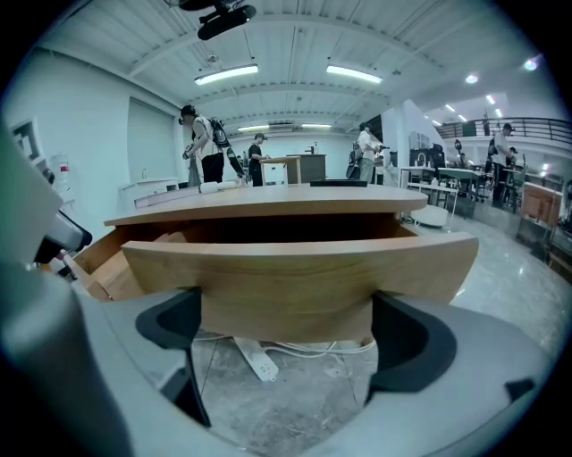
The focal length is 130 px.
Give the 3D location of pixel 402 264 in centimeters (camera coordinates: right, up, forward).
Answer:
(7.4, -2.4, 6.6)

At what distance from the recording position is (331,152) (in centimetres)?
504.5

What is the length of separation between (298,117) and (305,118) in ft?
0.841

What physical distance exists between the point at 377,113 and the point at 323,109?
5.954ft

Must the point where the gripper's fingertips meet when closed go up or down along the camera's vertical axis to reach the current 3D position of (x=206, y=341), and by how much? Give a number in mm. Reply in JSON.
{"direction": "down", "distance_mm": 348}

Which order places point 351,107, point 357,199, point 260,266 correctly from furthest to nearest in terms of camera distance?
point 351,107 → point 357,199 → point 260,266

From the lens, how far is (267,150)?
5.112 metres

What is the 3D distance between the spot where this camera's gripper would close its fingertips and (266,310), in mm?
23

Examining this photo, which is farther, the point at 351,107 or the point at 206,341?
the point at 351,107

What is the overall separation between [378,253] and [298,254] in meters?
0.045

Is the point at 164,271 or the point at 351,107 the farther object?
the point at 351,107

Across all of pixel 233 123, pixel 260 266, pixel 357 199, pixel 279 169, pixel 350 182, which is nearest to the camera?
pixel 260 266

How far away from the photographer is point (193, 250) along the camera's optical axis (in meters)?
0.078

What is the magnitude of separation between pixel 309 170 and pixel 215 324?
5.377 ft

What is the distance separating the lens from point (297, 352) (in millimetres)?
320

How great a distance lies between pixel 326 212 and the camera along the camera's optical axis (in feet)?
0.484

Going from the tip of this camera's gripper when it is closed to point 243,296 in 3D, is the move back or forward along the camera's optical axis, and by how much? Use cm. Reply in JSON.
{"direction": "back", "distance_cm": 2.4}

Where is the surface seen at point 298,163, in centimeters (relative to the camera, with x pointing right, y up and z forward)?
(13.8, 53.9, 111.2)

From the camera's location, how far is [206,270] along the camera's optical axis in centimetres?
7.8

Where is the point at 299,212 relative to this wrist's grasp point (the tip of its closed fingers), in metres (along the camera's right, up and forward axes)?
(0.026, 0.068, 0.044)

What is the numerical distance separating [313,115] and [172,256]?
569.2 cm

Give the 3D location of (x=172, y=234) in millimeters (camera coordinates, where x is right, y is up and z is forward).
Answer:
(-169, -13, 176)

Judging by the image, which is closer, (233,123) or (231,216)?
(231,216)

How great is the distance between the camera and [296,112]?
3899mm

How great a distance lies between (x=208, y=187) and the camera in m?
0.494

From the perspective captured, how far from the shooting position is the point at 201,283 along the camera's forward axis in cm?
8.3

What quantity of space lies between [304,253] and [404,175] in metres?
4.088
